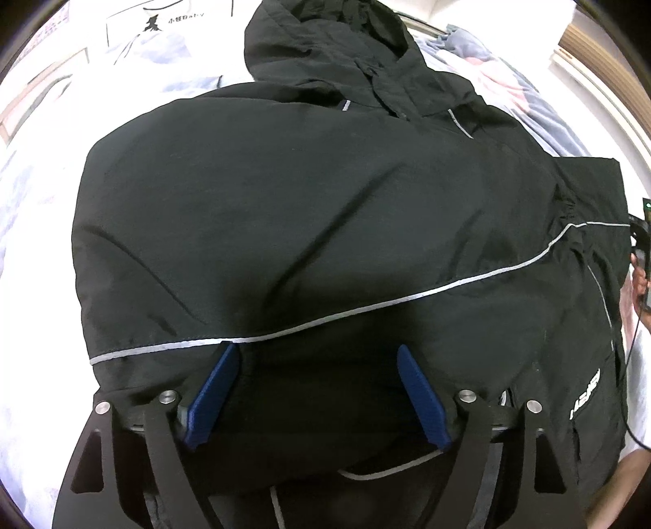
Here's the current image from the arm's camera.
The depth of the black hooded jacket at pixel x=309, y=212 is 11 centimetres.
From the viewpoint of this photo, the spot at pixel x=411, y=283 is 12 centimetres away.
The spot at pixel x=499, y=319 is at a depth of 12 centimetres.
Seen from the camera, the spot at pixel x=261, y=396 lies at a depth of 9 centimetres.
